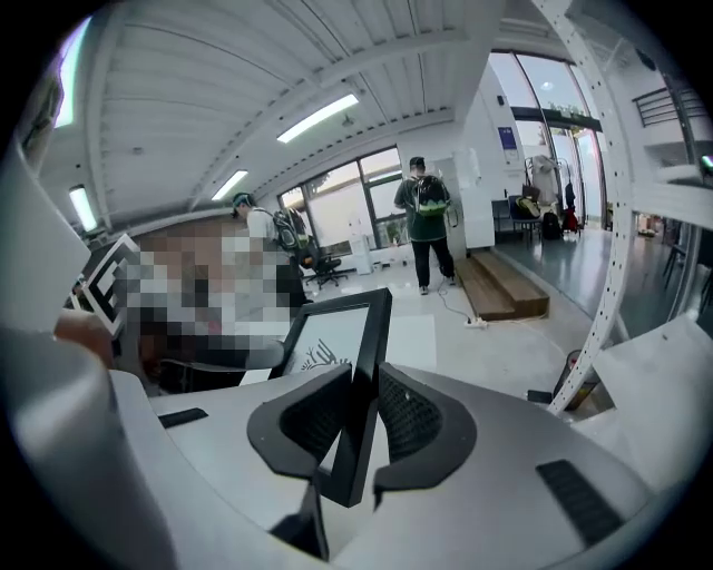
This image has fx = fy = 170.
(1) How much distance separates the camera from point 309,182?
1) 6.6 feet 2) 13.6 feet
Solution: 2
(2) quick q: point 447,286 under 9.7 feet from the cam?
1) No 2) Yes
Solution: 2
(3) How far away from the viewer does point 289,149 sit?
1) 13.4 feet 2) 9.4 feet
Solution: 2
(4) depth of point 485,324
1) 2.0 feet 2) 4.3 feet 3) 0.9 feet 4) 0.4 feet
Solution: 2
